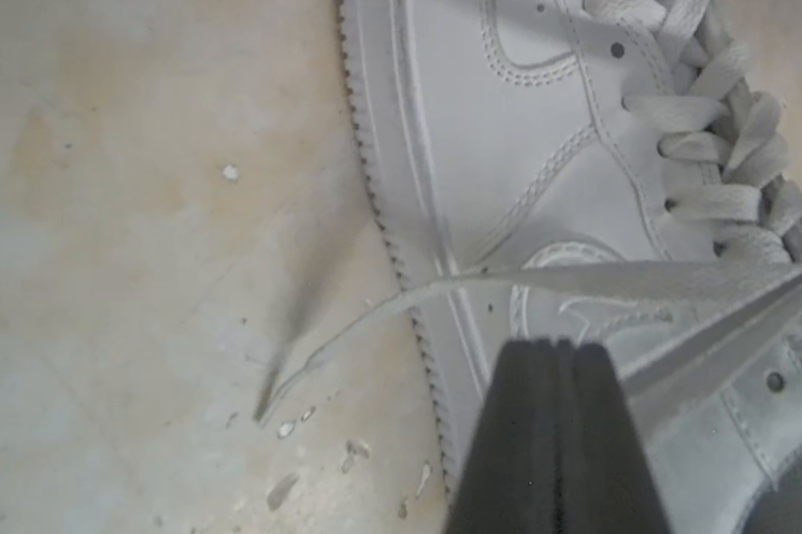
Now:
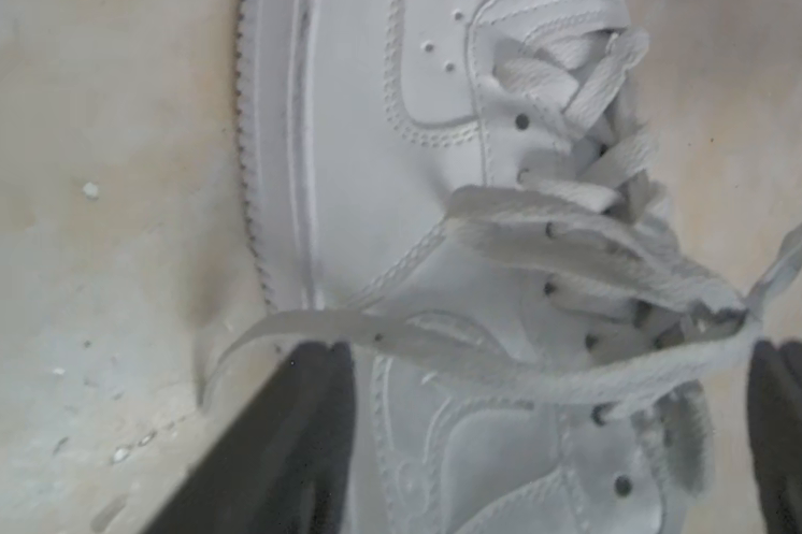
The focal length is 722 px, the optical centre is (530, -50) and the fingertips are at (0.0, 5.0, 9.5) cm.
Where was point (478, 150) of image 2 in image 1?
[579, 81]
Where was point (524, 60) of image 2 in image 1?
out of view
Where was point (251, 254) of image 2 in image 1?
[377, 228]
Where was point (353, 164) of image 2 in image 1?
[463, 114]
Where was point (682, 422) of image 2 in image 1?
out of view
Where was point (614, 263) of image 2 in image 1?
[730, 172]
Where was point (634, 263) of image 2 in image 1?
[754, 162]
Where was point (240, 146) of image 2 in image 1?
[355, 124]
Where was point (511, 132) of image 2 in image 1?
[608, 61]
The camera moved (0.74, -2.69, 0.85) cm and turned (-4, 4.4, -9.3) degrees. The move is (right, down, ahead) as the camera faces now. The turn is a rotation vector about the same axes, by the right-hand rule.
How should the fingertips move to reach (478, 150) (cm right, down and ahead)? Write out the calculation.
Same point in image 1: (579, 81)
Lens distortion: small
Without the rotation = (579, 81) rotated by (4, -4.4, 9.3) degrees = (506, 31)
Shift in y = 31 - 150 = -119 px
Pixels from centre = 31 - (-50) = 81 px
Depth = (focal length * move down - pixels from centre * move ahead) / shift = (722 * (-2.69) - 81 * 0.85) / (-119) = (-1942.18 - 68.85) / (-119) = -2011.03 / (-119) = 16.9 cm
Right of the camera ≈ -1.2 cm
Down from the camera ≈ 4.4 cm
Offset = (right, down, depth) - fingertips = (-1.2, 4.4, 16.9) - (0.0, 5.0, 9.5) = (-1.2, -0.6, 7.4) cm
Is that point where the fingertips would close? no
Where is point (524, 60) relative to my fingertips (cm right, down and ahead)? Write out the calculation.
Same point in image 1: out of view, so can't triangulate
Depth by eye ≈ 17.8 cm
Right of the camera ≈ -0.2 cm
Down from the camera ≈ 2.5 cm
Offset = (right, down, depth) - fingertips = (-0.2, 2.5, 17.8) - (0.0, 5.0, 9.5) = (-0.2, -2.5, 8.3) cm
Is that point where the fingertips would close? no
